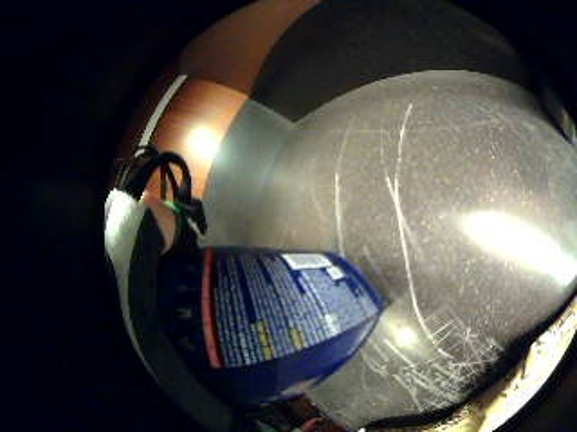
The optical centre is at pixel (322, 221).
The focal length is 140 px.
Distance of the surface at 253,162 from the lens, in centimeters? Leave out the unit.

17.7

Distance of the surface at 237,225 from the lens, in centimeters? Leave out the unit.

18.3

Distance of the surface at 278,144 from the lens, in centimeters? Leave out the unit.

17.8

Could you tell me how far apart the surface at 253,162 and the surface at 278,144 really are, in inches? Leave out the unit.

1.8

